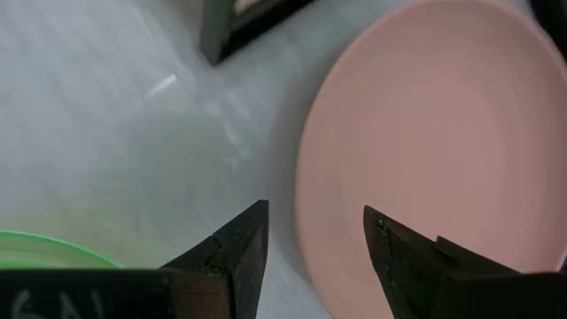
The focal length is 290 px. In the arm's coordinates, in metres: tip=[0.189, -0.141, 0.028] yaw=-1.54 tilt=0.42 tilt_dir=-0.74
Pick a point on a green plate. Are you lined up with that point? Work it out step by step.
Green plate: at (44, 252)
Where the gripper would land: (278, 190)
Gap right in the image: about -0.105 m
Gap up in the image: about -0.023 m
Image right, in the arm's axes = (cos(yaw), sin(yaw)) = (cos(-1.54), sin(-1.54)) = (0.031, -1.000)
Image up, in the arm's axes = (-sin(yaw), cos(yaw)) = (1.000, 0.031)
Move = gap right * image right + gap up * image up = -0.105 * (0.031, -1.000) + (-0.023) * (1.000, 0.031) = (-0.026, 0.104) m
Goal = tip + move = (0.189, -0.141) + (-0.026, 0.104) = (0.163, -0.037) m
Distance to move = sqrt((-0.026)^2 + 0.104^2) = 0.107 m
Lined up (within 0.02 m)? 0.107 >= 0.02, so no
